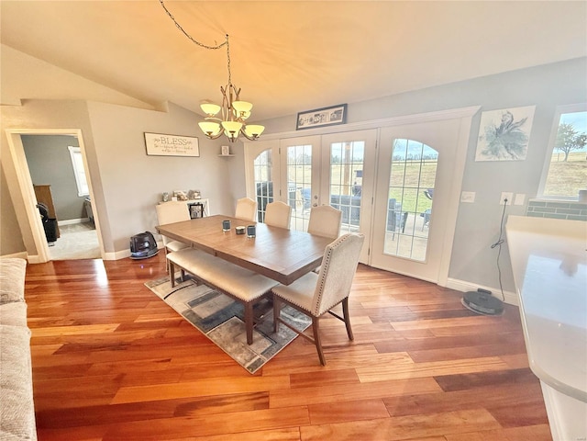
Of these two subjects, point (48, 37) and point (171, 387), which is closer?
point (171, 387)

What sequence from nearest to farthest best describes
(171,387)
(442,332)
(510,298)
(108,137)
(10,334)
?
(10,334)
(171,387)
(442,332)
(510,298)
(108,137)

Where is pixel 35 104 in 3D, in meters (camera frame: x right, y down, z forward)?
(-3.38, -1.52, 2.95)

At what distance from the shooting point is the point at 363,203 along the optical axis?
310 cm

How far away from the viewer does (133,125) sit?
343cm

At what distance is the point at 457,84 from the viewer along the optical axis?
89.0 inches

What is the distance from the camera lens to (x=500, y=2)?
1.44 m

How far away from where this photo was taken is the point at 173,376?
5.06 feet

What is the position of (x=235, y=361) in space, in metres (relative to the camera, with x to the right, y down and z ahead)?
(-0.43, 1.03, 1.65)

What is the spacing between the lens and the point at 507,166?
2.12 meters

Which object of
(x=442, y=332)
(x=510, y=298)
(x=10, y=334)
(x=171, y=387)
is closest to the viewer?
(x=10, y=334)

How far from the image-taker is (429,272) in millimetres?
2727

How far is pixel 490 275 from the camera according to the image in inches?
92.8

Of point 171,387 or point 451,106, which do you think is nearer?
point 171,387

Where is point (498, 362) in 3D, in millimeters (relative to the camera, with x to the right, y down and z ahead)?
(1473, 1018, 1622)

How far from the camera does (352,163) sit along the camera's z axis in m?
3.10

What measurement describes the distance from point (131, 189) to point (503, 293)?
501cm

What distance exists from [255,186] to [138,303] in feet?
8.86

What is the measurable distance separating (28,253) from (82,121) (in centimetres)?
215

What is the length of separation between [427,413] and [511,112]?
251 centimetres

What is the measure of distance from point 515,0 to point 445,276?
2372 mm

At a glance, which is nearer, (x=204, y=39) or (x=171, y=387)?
(x=171, y=387)

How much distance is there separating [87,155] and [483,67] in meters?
4.74
